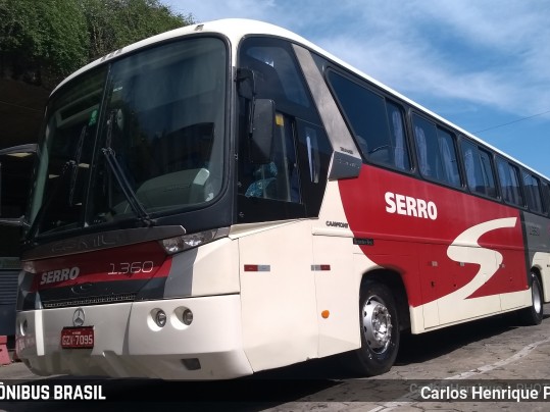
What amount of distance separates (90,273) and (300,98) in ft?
8.14

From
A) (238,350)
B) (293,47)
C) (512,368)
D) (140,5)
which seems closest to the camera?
(238,350)

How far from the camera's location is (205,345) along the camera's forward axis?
4323 mm

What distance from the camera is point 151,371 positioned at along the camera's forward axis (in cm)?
457

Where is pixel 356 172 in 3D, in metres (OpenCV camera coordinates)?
(0.86, -0.35, 6.33)

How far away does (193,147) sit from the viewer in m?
4.80

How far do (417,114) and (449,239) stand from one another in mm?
1779

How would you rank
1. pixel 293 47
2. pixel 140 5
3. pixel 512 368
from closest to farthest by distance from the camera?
pixel 293 47 → pixel 512 368 → pixel 140 5

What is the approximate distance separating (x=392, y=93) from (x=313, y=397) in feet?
13.2

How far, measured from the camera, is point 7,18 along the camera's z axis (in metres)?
10.2

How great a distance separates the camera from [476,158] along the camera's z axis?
33.5 feet

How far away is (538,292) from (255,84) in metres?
9.53

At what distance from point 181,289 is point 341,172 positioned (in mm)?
2297

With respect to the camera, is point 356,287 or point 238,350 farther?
point 356,287

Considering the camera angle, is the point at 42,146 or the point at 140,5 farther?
the point at 140,5

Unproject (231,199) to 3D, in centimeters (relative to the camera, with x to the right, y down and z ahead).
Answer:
(-33, -5, 458)

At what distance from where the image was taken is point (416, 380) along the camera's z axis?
6.38 meters

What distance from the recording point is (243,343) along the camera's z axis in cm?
442

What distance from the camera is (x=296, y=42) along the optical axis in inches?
231

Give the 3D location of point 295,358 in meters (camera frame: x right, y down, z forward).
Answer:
(0.17, 1.24, 4.89)

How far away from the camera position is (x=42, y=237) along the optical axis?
5.35 meters

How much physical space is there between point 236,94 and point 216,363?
2.11 meters
